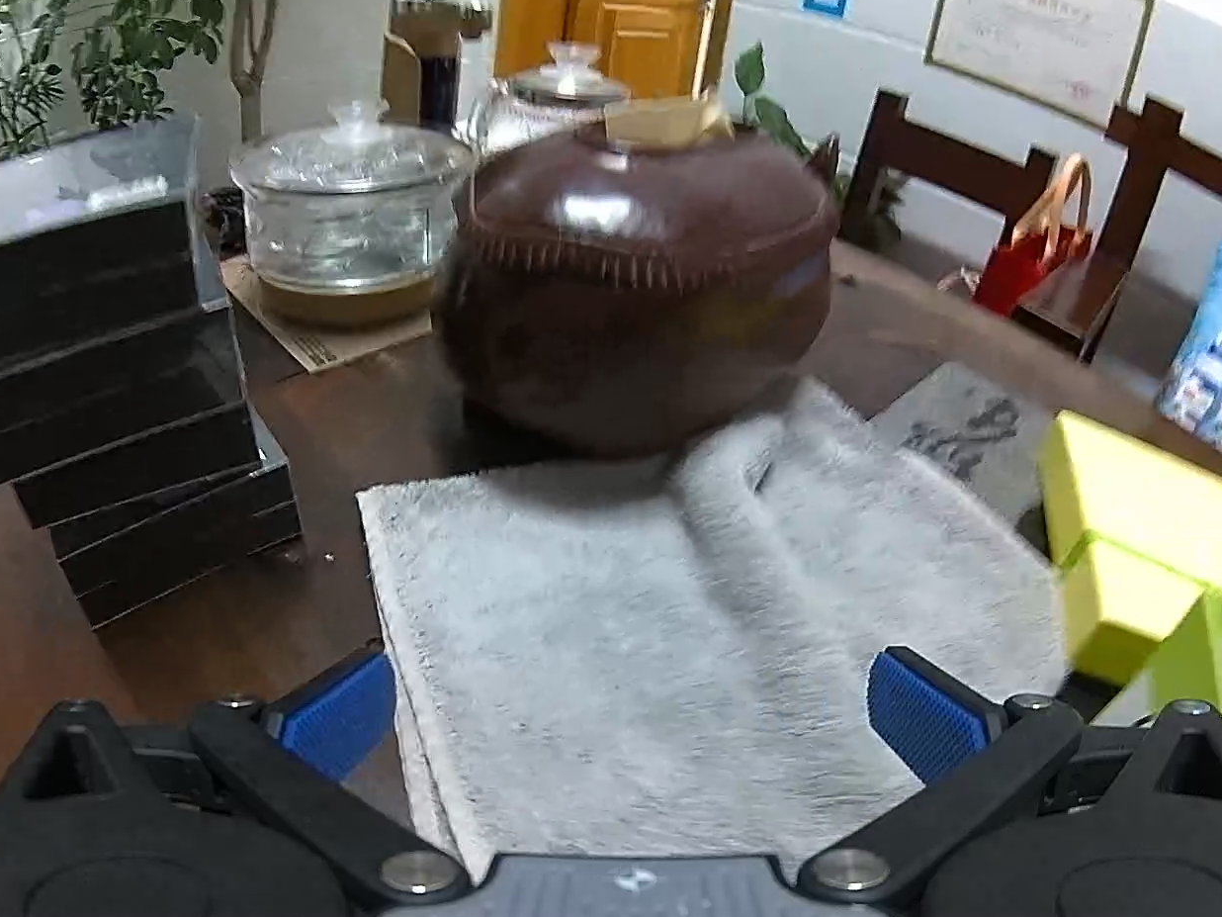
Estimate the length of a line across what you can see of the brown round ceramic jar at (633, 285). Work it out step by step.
True span ≈ 14.8 cm
Endpoints: (614, 458), (652, 118)
Span in the image = √((652 - 614)² + (458 - 118)²) = 342 px
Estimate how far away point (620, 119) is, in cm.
27.7
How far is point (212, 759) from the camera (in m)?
0.075
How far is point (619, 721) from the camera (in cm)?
23.7
